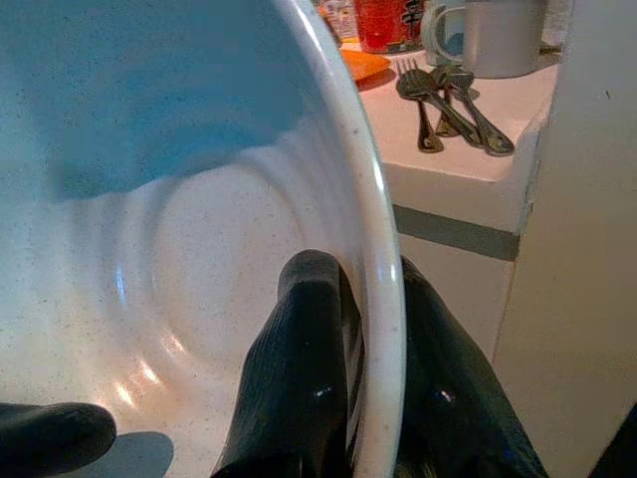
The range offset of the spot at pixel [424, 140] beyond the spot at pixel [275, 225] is 19 cm.
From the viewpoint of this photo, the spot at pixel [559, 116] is 20 cm away.
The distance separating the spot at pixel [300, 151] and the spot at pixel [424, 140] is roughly 23 cm.
